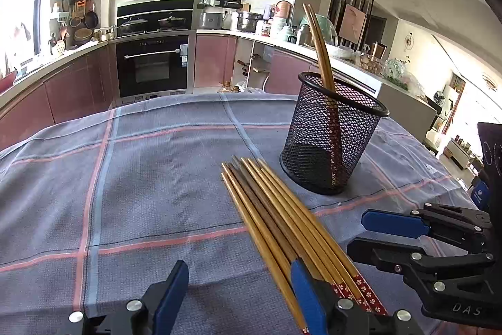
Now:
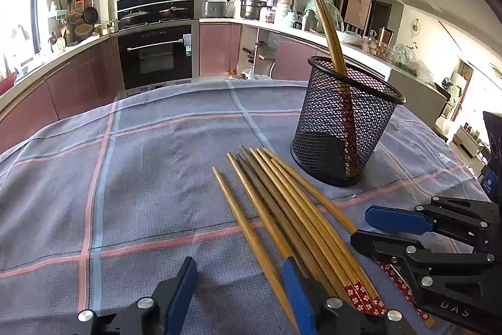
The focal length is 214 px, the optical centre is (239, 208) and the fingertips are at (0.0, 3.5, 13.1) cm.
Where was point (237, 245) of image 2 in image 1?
[228, 247]
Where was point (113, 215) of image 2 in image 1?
[111, 215]
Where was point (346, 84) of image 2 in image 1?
[333, 99]
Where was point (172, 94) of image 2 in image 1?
[168, 105]
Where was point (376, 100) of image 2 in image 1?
[360, 113]
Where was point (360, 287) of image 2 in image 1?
[344, 287]
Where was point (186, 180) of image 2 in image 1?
[181, 186]
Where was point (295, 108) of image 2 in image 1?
[285, 121]
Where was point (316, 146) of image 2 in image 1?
[303, 157]
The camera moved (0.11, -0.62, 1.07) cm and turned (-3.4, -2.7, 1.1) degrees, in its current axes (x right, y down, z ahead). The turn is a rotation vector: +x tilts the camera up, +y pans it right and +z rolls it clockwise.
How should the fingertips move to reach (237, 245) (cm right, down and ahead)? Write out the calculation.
Match in image 1: (228, 247)
Lens distortion: small
Corrected for the turn = (228, 247) rotated by (3.4, 2.7, -1.1) degrees = (239, 234)
Parallax in y = 234 - 245 = -11 px
Pixels from centre = 234 - 208 = 26 px
Depth = (focal length × move down - pixels from centre × move ahead) / parallax = (214 × (-0.62) - 26 × 1.07) / (-11) = (-132.68 - 27.82) / (-11) = -160.5 / (-11) = 14.6 cm
Right of the camera = (x - centre x) × depth / focal length = (237 - 239) × 14.6 / 214 = -0.1 cm
Down from the camera = (y - centre y) × depth / focal length = (245 - 208) × 14.6 / 214 = 2.5 cm
From the fingertips = (right, down, depth) - fingertips = (-0.1, 2.5, 14.6) - (0.0, 3.5, 13.1) = (-0.1, -1.0, 1.5) cm
Would the fingertips close on that exact spot? no
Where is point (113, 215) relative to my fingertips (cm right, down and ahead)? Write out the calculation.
Match in image 1: (111, 215)
Lens distortion: significant, but it mostly cancels in the depth
Corrected for the turn = (111, 215) rotated by (3.4, 2.7, -1.1) degrees = (124, 205)
Parallax in x = 124 - 113 = 11 px
Pixels from centre = 124 - 239 = -115 px
Depth = (focal length × move right - pixels from centre × move ahead) / parallax = (214 × 0.11 - (-115) × 1.07) / 11 = (23.54 - (-123.05)) / 11 = 146.59 / 11 = 13.3 cm
Right of the camera ≈ -9.0 cm
Down from the camera ≈ 0.5 cm
From the fingertips = (right, down, depth) - fingertips = (-9.0, 0.5, 13.3) - (0.0, 3.5, 13.1) = (-9.0, -3.0, 0.2) cm
Would the fingertips close on that exact spot? no
